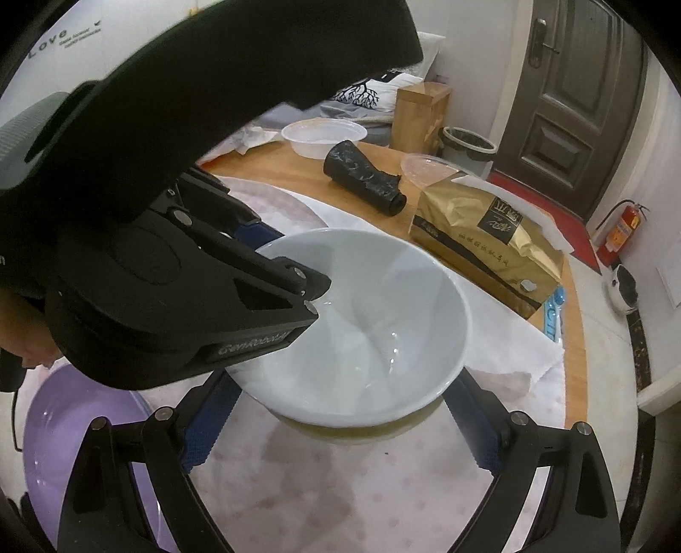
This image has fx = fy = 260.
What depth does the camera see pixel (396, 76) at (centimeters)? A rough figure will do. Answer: 94 cm
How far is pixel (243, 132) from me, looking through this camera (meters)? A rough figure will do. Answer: 0.37 m
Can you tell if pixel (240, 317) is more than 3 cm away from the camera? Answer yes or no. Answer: yes
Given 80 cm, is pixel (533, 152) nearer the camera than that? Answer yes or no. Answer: no
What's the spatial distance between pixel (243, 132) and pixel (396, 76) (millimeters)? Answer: 1052 mm
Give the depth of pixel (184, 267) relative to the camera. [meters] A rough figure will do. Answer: 0.05 m
